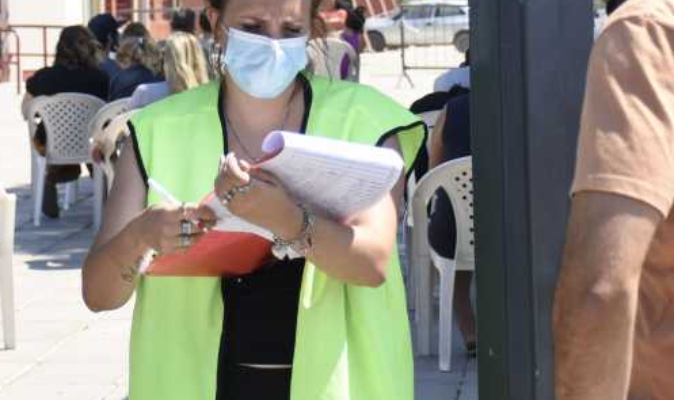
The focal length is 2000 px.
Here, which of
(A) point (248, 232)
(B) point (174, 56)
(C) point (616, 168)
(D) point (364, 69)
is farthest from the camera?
(D) point (364, 69)

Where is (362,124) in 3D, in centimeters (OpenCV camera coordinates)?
(5, -14, 360)

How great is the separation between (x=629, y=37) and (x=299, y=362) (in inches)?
48.0

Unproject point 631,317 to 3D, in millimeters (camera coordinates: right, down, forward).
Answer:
(361, 145, 2463)

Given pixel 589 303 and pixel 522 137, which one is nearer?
pixel 589 303

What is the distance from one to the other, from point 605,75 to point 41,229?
39.3ft

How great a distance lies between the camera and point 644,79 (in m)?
2.43

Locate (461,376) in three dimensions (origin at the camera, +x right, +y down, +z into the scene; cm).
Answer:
(53, 75, 850)

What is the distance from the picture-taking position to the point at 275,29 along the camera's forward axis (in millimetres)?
3558

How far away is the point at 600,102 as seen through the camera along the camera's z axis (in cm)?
245

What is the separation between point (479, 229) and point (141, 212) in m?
0.63

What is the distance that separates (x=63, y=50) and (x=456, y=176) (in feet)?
21.6

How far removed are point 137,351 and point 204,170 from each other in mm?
347

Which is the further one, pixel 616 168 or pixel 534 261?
pixel 534 261

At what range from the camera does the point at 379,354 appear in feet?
11.7

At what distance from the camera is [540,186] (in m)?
3.43

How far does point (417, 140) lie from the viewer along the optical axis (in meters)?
3.62

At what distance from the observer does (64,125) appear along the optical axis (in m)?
14.0

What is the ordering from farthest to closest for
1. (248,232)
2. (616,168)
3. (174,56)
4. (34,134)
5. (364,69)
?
(364,69) → (34,134) → (174,56) → (248,232) → (616,168)

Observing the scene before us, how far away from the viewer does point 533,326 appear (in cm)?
349

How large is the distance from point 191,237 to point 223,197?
133 millimetres

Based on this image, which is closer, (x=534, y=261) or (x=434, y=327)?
(x=534, y=261)

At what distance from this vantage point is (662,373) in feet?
8.50
